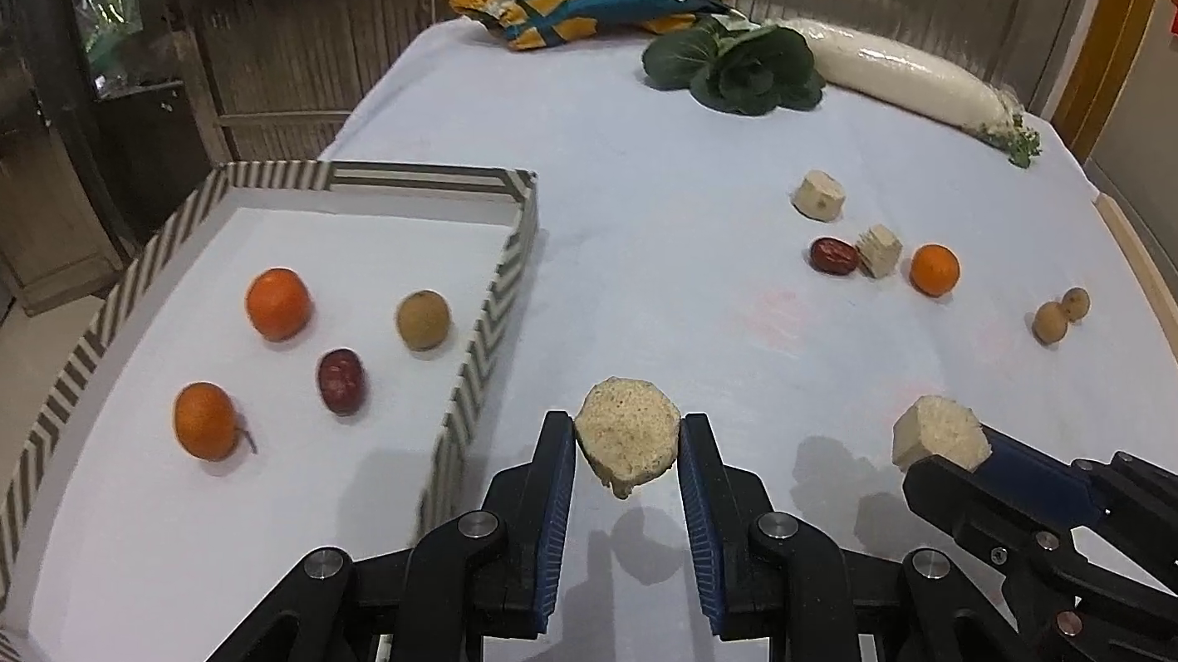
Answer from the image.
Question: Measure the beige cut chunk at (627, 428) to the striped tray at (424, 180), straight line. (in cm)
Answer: 20.6 cm

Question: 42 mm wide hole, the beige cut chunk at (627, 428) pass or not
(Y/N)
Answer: Y

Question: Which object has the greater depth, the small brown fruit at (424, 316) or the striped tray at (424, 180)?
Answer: the striped tray

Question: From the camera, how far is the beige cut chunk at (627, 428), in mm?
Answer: 118 mm

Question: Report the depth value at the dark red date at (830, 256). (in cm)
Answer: 26.9 cm

